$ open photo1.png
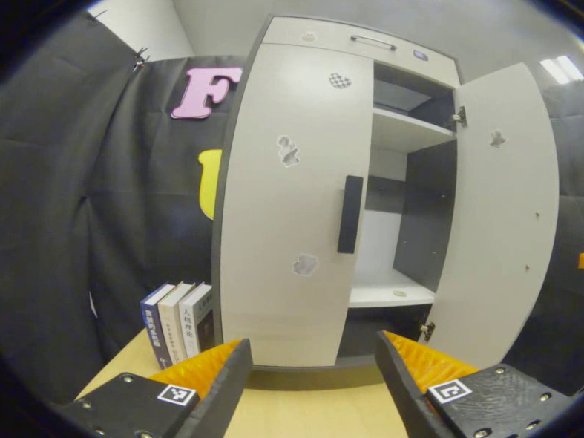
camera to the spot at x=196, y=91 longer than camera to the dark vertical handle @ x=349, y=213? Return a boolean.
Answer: True
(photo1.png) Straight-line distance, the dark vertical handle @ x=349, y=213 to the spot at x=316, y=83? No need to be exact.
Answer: 31 cm
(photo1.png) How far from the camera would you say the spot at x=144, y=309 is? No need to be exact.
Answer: 47 cm
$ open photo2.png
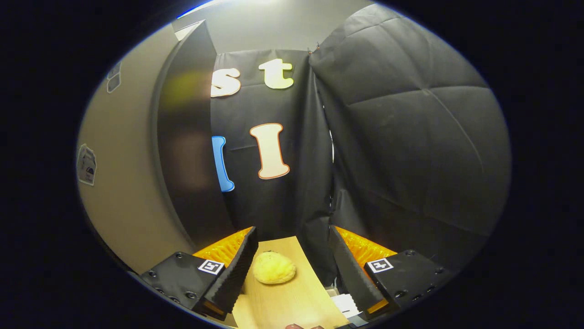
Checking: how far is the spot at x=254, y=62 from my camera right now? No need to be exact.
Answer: 64 cm
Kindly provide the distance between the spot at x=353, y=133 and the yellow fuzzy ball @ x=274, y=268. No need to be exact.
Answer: 65 cm
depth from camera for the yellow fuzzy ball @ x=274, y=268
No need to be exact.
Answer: 40 cm
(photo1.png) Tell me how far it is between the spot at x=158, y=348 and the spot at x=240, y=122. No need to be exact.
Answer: 67 cm
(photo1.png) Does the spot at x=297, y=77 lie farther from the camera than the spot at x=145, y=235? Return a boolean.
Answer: False
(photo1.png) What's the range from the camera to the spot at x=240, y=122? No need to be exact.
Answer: 41 cm
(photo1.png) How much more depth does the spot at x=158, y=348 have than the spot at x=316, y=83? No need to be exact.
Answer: 7 cm
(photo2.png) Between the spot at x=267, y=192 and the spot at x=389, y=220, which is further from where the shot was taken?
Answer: The spot at x=267, y=192
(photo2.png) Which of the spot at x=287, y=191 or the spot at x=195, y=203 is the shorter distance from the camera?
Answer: The spot at x=195, y=203
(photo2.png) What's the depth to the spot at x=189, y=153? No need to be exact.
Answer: 28 cm
